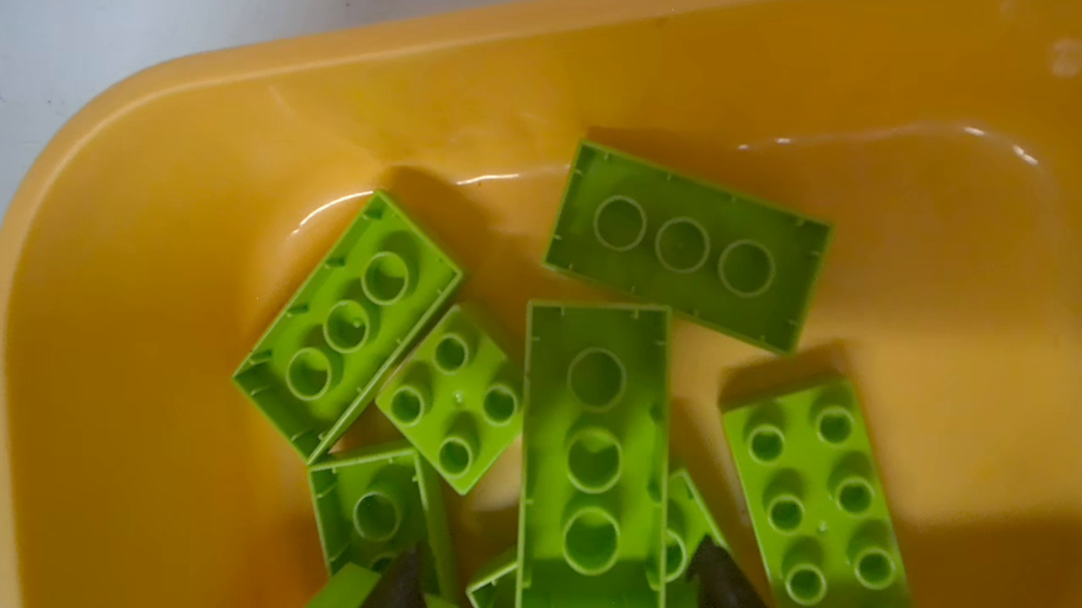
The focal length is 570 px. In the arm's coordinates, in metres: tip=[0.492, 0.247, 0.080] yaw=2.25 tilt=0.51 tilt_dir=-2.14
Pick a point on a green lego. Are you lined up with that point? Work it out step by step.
Green lego: at (356, 315)
Spot straight below the gripper: (583, 499)
Gap right in the picture ≈ -0.062 m
Gap up in the picture ≈ 0.036 m
Picture right, in the arm's axes = (cos(yaw), sin(yaw)) = (cos(2.25), sin(2.25)) = (-0.628, 0.778)
Picture up, in the arm's axes = (-sin(yaw), cos(yaw)) = (-0.778, -0.628)
Move = gap right × picture right + gap up × picture up = -0.062 × (-0.628, 0.778) + 0.036 × (-0.778, -0.628) = (0.011, -0.071) m
Target = tip + move = (0.492, 0.247) + (0.011, -0.071) = (0.503, 0.176) m
Length of the move = √(0.011² + (-0.071)²) = 0.072 m
Lined up (within 0.02 m)? 0.072 ≥ 0.02, so no
